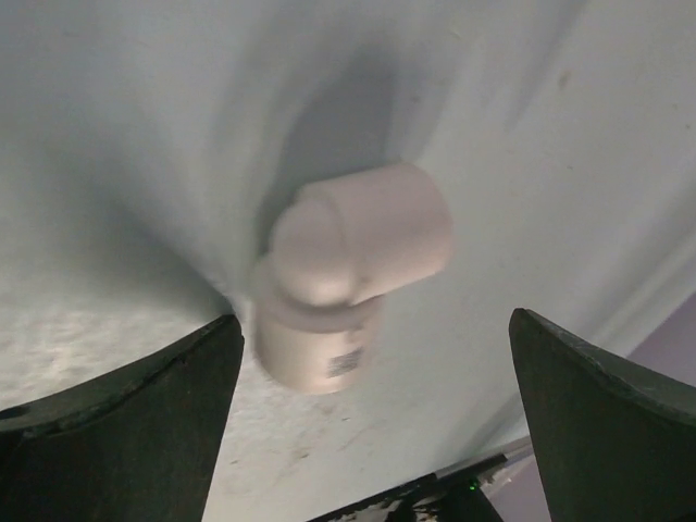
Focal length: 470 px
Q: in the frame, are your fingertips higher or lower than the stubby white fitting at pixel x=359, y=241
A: Lower
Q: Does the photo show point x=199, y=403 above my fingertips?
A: No
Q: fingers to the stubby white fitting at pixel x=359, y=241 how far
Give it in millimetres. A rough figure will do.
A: About 38 millimeters
